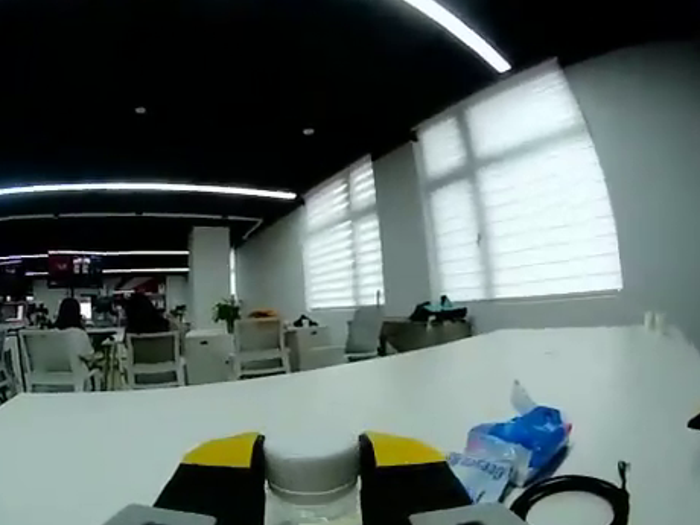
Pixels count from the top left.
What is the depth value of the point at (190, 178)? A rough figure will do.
about 3.75m
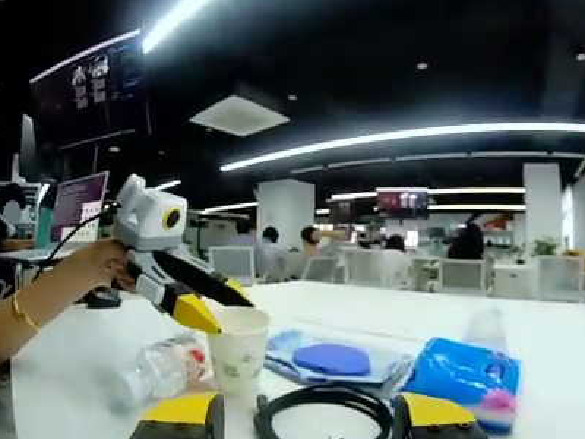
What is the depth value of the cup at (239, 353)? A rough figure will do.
about 0.29m
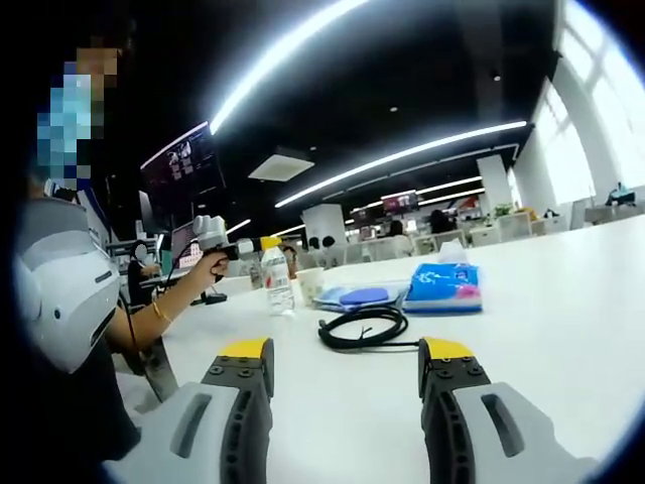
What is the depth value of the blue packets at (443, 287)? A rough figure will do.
about 0.30m
